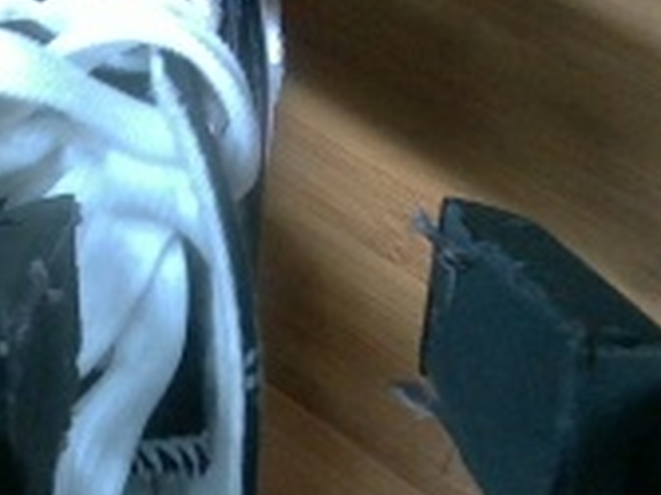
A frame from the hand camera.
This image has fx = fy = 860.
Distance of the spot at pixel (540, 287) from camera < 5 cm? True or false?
False
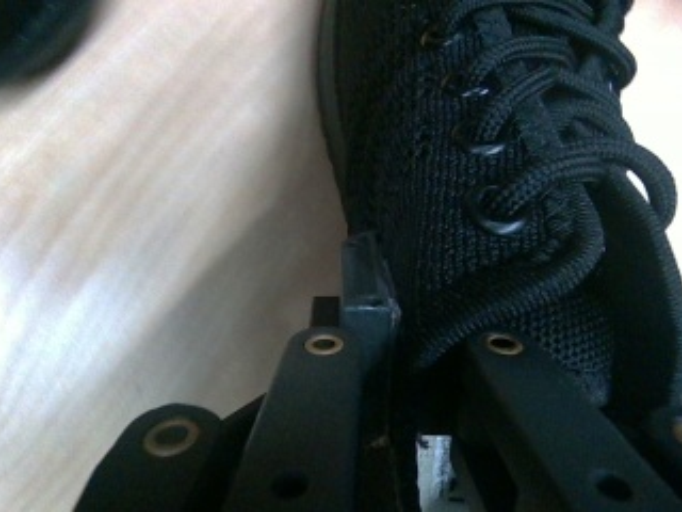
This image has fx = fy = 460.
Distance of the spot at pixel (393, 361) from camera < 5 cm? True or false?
False
